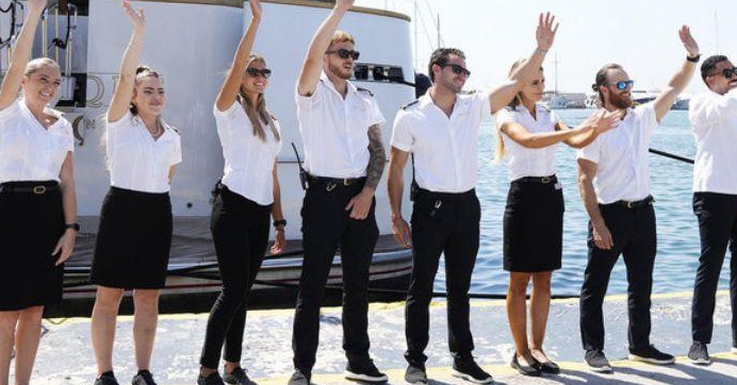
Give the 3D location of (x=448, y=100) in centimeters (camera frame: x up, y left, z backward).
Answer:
(46, -40, -450)

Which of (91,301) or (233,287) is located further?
(91,301)

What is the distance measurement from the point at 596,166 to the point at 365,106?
1.28 metres

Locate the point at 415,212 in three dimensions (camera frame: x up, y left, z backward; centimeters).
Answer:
(-10, -24, -453)

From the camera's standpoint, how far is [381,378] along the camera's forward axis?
439 centimetres

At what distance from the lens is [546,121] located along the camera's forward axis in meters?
4.66

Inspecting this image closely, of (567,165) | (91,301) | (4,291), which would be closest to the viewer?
(4,291)

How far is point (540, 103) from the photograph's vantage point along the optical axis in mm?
4777

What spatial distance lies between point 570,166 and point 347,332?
29254mm

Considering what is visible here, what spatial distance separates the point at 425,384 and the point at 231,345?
3.07ft

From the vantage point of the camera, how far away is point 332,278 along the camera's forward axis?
7.63m

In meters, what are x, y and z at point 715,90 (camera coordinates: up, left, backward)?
(0.56, -1.91, -4.91)

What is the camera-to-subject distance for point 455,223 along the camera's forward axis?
446cm

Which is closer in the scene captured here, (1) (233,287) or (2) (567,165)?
(1) (233,287)

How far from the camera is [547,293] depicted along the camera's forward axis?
471cm

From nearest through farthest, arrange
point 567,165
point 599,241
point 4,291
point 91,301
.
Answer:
point 4,291 < point 599,241 < point 91,301 < point 567,165

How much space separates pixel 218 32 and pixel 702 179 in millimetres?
5137

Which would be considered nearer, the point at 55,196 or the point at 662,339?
the point at 55,196

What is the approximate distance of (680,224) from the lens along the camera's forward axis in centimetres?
1834

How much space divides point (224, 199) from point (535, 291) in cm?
167

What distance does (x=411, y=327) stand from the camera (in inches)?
177

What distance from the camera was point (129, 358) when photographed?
4832 millimetres

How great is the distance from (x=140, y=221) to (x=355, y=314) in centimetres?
111
